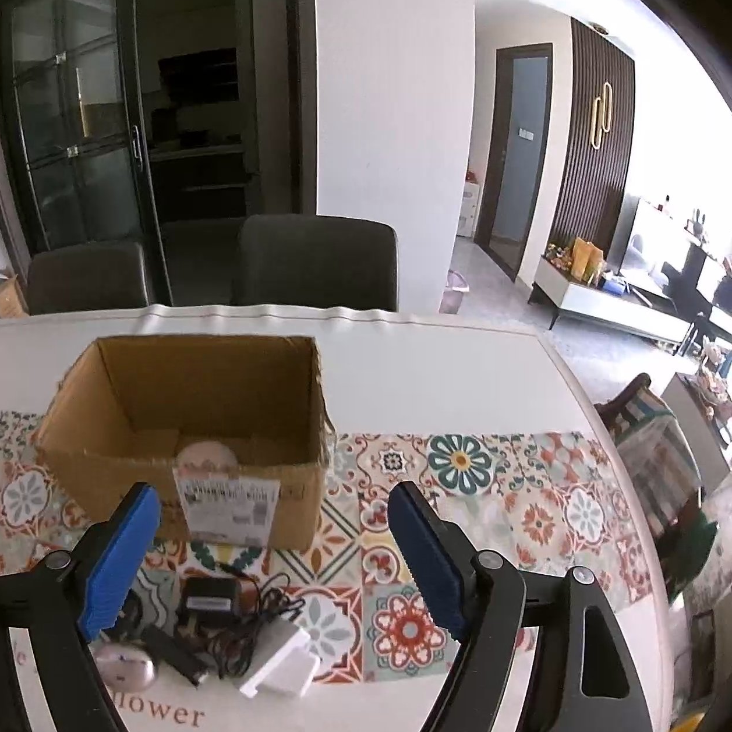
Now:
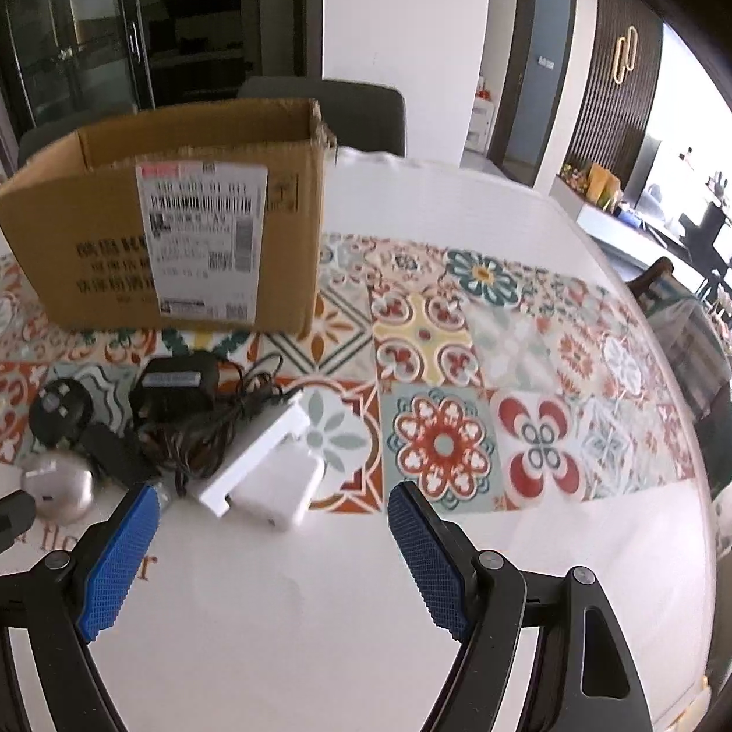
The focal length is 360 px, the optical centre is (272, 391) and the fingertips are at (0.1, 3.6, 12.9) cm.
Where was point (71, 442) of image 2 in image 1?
[130, 636]
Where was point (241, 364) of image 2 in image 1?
[257, 576]
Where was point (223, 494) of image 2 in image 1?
[254, 686]
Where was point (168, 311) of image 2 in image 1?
[197, 536]
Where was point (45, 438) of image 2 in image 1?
[108, 631]
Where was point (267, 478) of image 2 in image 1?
[282, 671]
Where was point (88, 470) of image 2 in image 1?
[149, 660]
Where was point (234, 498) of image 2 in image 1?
[260, 686]
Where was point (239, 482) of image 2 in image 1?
[264, 678]
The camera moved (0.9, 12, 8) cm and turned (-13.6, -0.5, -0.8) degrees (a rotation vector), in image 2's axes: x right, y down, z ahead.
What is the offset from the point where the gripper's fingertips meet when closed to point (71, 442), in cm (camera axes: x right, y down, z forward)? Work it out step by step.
Match in image 1: (130, 636)
Lens distortion: too large to triangulate
Estimated depth ≈ 22.5 cm
Right of the camera ≈ -14.3 cm
Down from the camera ≈ 3.6 cm
From the fingertips = (right, down, depth) - fingertips = (-14.3, 3.6, 22.5) - (0.1, 3.6, 12.9) = (-14.4, 0.0, 9.6) cm
Between the fingers? no
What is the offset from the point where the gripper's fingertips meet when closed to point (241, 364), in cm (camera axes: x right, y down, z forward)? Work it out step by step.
Match in image 1: (257, 576)
Lens distortion: too large to triangulate
Estimated depth ≈ 26.9 cm
Right of the camera = (x - centre x) * depth / focal length = (241 - 272) * 26.9 / 360 = -2.3 cm
Down from the camera = (y - centre y) * depth / focal length = (364 - 391) * 26.9 / 360 = -2.0 cm
From the fingertips = (right, down, depth) - fingertips = (-2.3, -2.0, 26.9) - (0.1, 3.6, 12.9) = (-2.4, -5.6, 14.0) cm
Between the fingers? no
